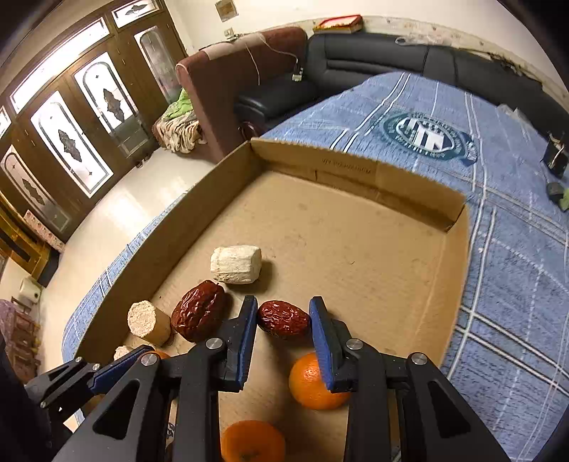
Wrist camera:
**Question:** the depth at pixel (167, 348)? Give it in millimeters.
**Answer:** about 136 millimeters

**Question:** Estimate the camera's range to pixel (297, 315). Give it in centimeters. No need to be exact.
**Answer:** about 11 centimeters

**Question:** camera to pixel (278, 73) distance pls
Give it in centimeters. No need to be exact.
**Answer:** about 114 centimeters

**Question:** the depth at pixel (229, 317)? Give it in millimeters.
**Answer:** about 140 millimeters

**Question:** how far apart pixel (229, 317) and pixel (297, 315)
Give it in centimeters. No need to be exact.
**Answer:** about 6 centimeters

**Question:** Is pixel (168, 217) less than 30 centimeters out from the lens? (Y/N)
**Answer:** Y

